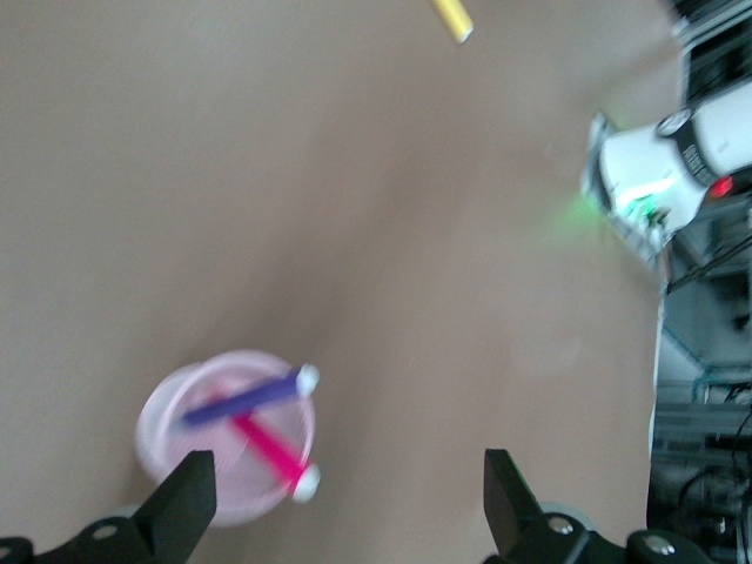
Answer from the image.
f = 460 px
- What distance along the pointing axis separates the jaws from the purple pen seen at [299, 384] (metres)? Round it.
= 0.11
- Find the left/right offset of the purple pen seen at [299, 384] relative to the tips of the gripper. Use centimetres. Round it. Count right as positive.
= -4
